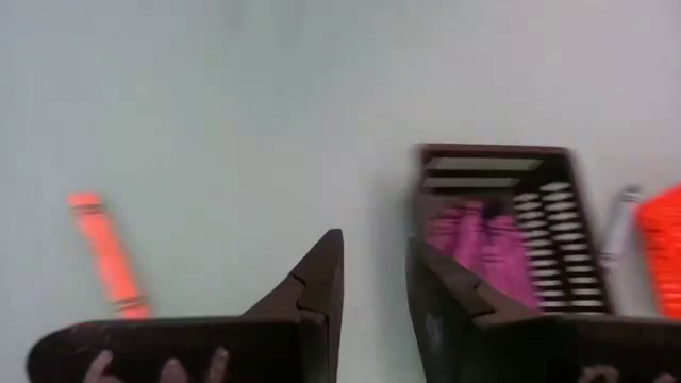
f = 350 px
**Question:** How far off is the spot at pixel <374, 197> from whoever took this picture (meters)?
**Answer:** Depth: 0.240 m.

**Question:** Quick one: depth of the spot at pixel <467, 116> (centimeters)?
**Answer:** I'd say 27.8 cm.

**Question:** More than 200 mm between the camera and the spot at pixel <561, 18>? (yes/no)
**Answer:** yes

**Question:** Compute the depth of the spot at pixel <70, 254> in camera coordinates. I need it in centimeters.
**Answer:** Somewhere near 19.2 cm.

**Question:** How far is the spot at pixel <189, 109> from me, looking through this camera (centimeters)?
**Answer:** Approximately 23.5 cm.

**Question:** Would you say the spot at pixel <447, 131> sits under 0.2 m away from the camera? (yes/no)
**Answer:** no

